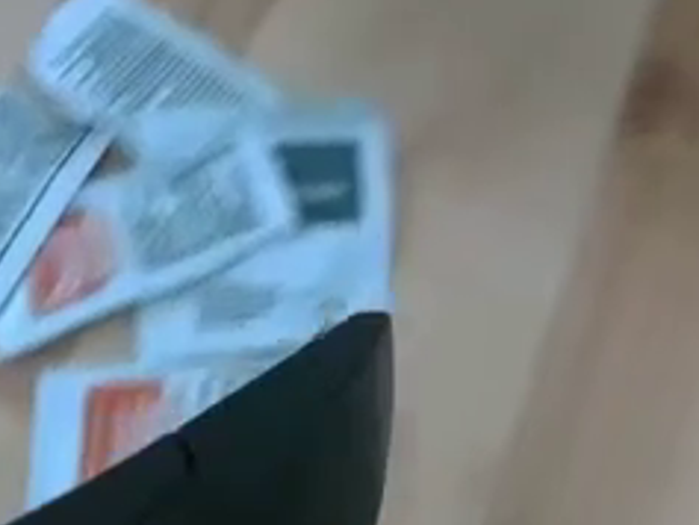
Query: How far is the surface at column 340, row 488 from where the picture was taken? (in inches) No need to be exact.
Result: 3 inches.
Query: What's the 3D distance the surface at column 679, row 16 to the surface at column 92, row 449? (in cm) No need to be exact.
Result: 17 centimetres.
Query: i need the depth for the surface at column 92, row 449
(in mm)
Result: 189 millimetres.
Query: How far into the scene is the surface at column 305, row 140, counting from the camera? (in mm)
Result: 214 millimetres.
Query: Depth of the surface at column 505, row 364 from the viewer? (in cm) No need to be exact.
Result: 20 centimetres.
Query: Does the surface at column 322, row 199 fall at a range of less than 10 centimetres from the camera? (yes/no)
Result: No.
